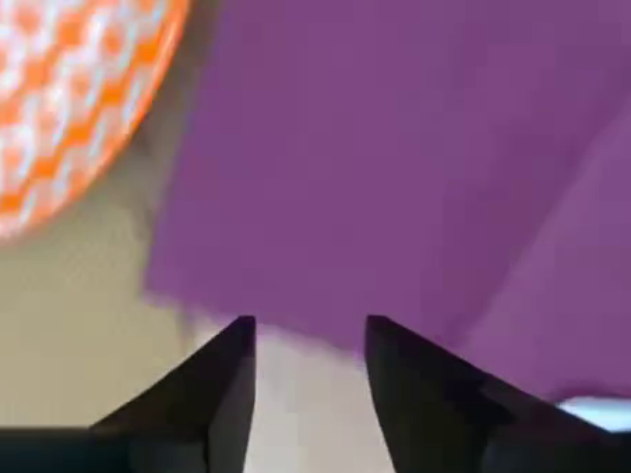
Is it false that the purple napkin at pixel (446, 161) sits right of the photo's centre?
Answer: no
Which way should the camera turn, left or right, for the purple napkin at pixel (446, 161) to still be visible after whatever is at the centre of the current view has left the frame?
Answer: right
